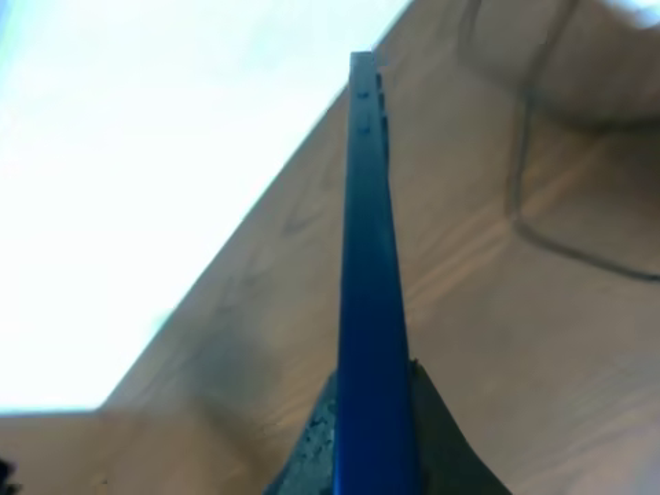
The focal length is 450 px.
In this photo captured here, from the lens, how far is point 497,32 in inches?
17.91

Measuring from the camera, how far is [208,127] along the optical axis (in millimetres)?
596

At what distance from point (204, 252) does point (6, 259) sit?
266 millimetres

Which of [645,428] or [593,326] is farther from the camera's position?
[593,326]

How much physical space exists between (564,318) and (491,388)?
8.7 cm

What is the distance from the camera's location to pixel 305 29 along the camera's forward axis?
0.538m

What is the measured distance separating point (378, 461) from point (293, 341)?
1.760 ft

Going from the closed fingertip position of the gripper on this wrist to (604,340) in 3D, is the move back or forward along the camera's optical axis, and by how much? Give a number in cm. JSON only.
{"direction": "forward", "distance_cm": 22.1}

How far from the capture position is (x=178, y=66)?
20.82 inches

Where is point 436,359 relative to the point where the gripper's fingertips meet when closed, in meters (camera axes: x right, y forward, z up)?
(0.095, 0.326, -0.073)

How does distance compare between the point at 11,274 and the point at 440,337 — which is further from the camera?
the point at 11,274

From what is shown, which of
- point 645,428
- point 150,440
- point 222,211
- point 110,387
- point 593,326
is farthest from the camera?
point 110,387

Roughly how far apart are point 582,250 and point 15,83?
0.584 m

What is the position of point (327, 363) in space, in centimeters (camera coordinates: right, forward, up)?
(-0.1, 53.1, -13.7)

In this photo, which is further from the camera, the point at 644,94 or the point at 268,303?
the point at 268,303

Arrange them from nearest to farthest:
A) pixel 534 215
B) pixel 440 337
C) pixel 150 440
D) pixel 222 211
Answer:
pixel 534 215 < pixel 440 337 < pixel 222 211 < pixel 150 440

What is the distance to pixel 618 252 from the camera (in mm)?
321

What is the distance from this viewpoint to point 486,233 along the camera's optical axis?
0.411 m

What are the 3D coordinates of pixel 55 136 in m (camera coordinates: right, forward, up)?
(-0.322, 0.551, 0.131)

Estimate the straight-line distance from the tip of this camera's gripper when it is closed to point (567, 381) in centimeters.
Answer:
30.1

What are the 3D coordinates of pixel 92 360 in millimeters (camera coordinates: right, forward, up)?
(-454, 896, -219)

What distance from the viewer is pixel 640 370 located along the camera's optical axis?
294 mm

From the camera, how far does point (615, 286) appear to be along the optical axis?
0.318 metres

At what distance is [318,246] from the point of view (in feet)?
1.948

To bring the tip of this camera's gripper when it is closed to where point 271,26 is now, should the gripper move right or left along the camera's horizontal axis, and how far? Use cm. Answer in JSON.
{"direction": "left", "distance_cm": 7.5}

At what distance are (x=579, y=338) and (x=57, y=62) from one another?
57.3 centimetres

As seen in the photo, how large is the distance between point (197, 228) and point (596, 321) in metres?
0.577
